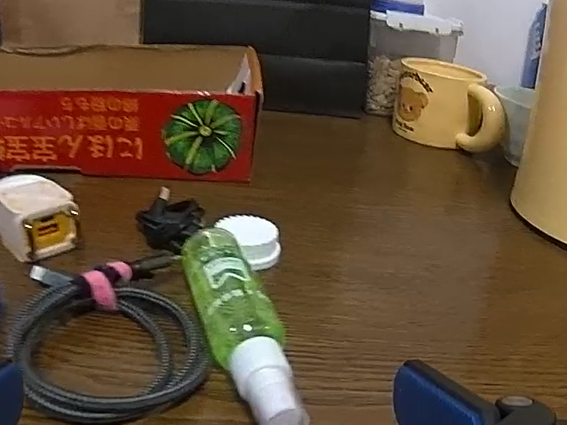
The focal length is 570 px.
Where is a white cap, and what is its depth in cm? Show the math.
Location: (262, 373)
Edges: (246, 401), (292, 379)
Span in the image = √((292 − 246)² + (401 − 379)²) = 51 px
True span ≈ 1.9 cm
Depth = focal length × true span / span in the image = 570 × 1.9 / 51 = 21.2 cm
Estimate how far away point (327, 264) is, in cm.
33.1
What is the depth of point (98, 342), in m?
0.261
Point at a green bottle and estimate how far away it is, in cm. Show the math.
Location: (245, 332)
Edges: (212, 352), (278, 319)
Span in the image = √((278 − 212)² + (352 − 319)²) = 74 px
True span ≈ 3.1 cm
Depth = focal length × true span / span in the image = 570 × 3.1 / 74 = 23.9 cm
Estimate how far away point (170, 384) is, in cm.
22.2
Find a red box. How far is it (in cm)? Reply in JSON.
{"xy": [160, 111], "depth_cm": 41.1}
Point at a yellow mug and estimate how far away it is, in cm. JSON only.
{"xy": [444, 107], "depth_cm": 52.5}
